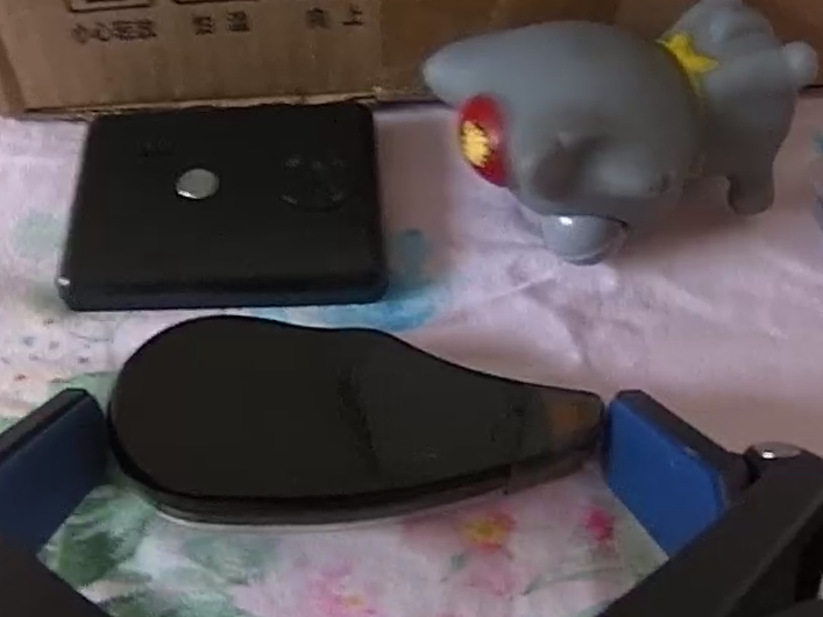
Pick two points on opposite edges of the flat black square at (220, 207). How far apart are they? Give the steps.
Physical size ≈ 6.6 cm
Opposite edges: (70, 212), (381, 202)
Size in pixels = √((381 − 70)² + (212 − 202)²) = 311 px
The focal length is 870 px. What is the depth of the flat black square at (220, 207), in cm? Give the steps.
Distance = focal length × physical size ÷ size in pixels = 870 × 6.6 ÷ 311 = 18.5 cm
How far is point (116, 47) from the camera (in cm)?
19.1
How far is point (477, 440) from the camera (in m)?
0.136
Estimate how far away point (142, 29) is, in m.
0.188
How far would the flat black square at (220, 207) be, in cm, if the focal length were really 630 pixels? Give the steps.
Distance = focal length × physical size ÷ size in pixels = 630 × 6.6 ÷ 311 = 13.4 cm
